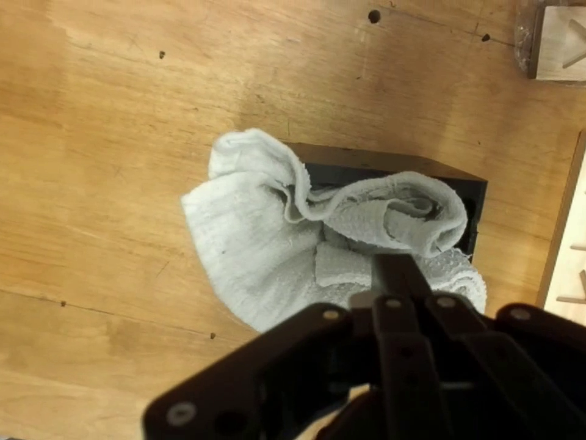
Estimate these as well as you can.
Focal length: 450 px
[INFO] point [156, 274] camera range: 396 mm
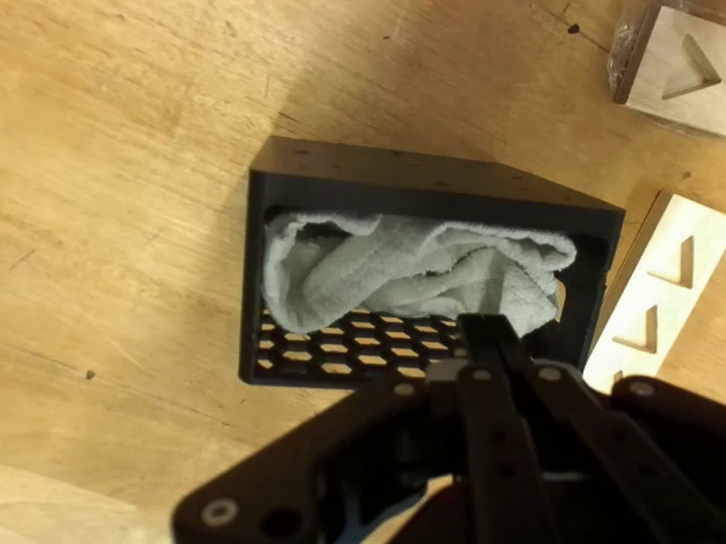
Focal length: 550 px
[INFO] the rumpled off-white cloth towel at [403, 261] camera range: 225 mm
